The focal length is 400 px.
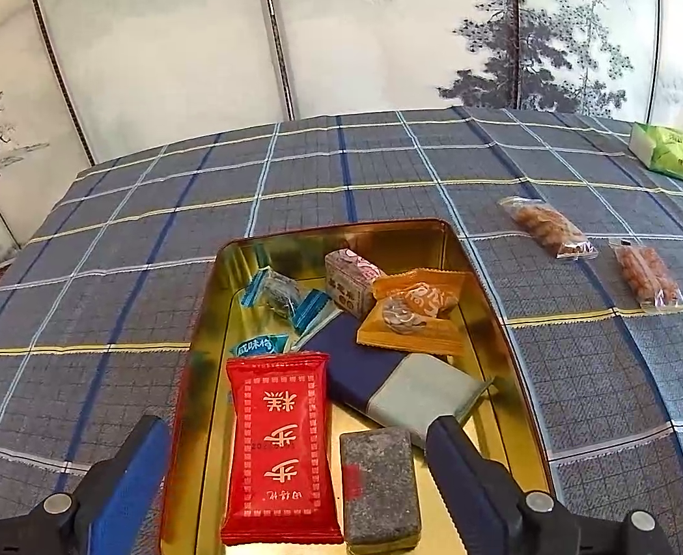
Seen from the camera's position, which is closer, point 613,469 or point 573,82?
point 613,469

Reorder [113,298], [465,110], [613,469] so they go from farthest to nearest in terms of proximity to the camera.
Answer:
[465,110]
[113,298]
[613,469]

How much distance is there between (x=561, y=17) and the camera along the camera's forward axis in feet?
2.131

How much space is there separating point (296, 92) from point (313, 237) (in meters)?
0.591

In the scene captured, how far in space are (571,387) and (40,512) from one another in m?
0.281

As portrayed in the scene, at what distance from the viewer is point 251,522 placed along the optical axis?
0.559ft

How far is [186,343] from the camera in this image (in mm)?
286

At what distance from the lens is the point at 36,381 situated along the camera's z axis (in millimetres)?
262

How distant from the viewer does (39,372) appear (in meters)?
0.269

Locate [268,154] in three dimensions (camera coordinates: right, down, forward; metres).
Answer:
(-0.101, -0.178, 0.551)

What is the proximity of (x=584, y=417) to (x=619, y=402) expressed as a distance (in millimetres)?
34

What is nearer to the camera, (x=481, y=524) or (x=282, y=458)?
(x=481, y=524)

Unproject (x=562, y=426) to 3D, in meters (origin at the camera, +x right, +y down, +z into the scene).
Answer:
(0.140, 0.088, 0.210)

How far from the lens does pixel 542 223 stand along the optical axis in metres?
0.344

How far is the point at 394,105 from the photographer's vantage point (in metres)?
0.796

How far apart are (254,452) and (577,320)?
25.3 centimetres

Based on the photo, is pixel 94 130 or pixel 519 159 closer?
pixel 519 159

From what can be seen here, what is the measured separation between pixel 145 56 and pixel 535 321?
0.840 meters

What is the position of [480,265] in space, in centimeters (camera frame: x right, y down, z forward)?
(12.0, -1.2, 33.1)

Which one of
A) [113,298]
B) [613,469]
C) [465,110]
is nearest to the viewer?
[613,469]

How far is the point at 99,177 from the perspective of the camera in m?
0.607

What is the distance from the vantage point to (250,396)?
21.0 centimetres

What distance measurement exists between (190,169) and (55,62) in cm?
53.0
